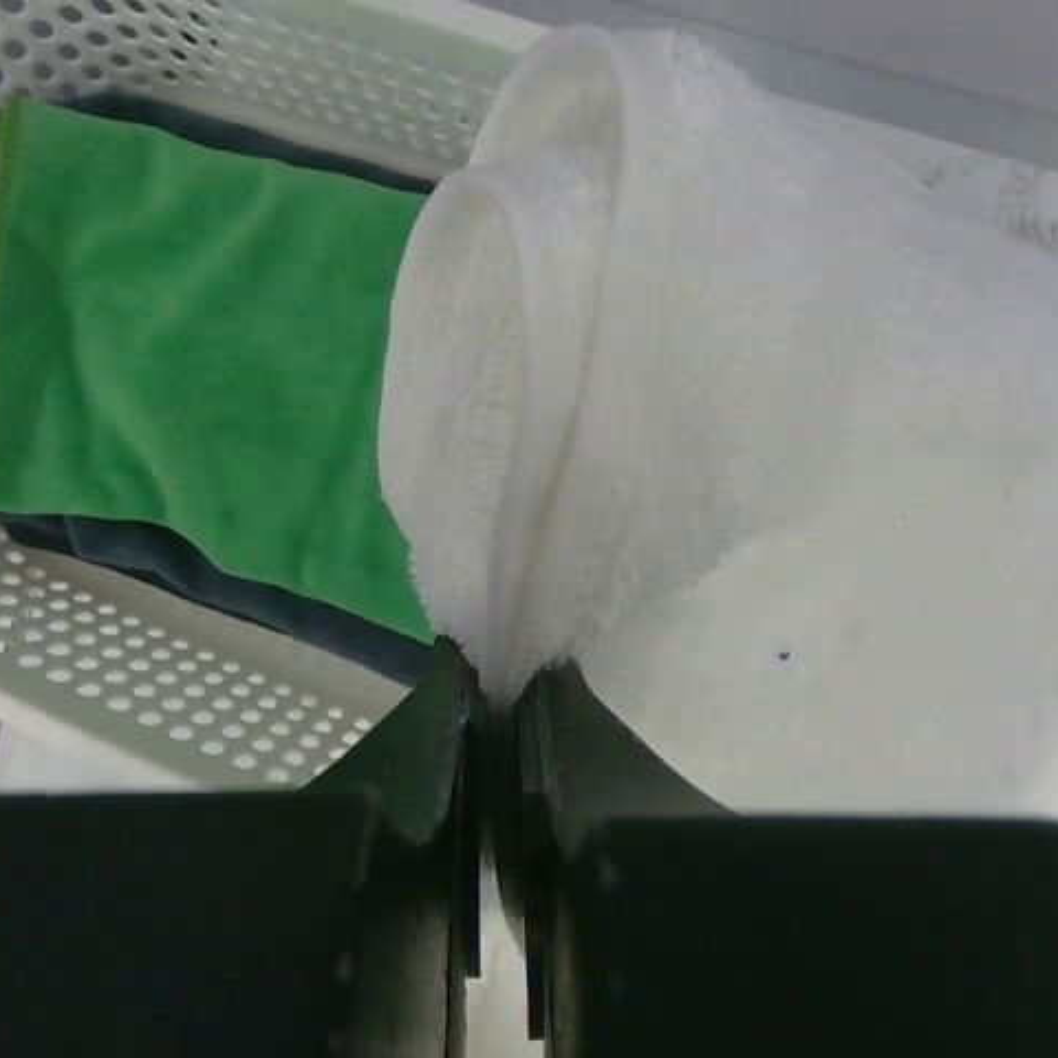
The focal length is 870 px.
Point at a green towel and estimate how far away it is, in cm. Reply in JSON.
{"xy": [179, 320], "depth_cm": 29.8}
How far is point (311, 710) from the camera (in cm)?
31.5
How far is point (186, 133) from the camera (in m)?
0.304
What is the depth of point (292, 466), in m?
0.300
